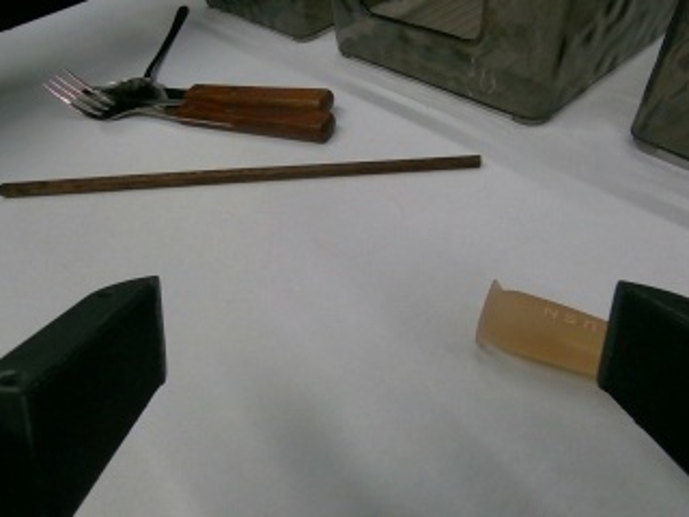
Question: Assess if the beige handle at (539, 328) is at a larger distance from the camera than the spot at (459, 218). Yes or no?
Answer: No

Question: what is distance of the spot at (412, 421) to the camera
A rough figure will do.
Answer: Approximately 14 centimeters

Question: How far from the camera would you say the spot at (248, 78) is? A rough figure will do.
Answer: Approximately 30 centimeters

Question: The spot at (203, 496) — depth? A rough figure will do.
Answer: Approximately 13 centimeters

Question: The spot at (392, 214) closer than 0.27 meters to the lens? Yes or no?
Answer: Yes

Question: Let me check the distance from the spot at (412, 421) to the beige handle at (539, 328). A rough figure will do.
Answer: Approximately 5 centimeters

